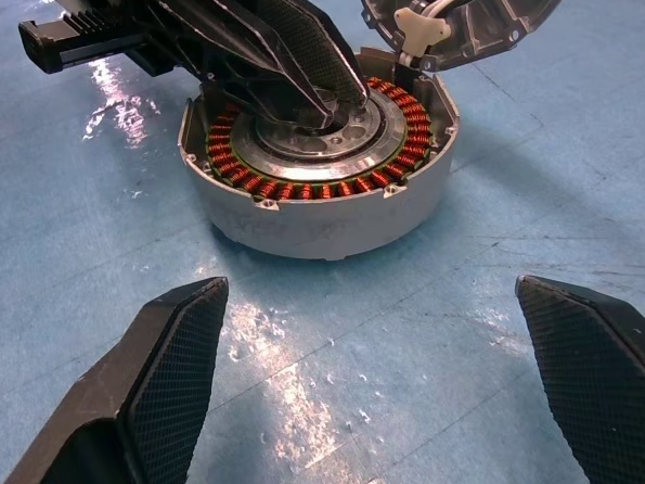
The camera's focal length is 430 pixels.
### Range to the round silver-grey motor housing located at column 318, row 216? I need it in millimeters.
122 mm

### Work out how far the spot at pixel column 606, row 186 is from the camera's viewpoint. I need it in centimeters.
16.3 cm

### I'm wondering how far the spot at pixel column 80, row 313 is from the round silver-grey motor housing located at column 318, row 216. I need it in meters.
0.086 m

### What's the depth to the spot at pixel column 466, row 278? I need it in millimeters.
140 mm

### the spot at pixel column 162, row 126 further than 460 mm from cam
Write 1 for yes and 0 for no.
0

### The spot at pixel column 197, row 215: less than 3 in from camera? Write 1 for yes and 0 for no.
0

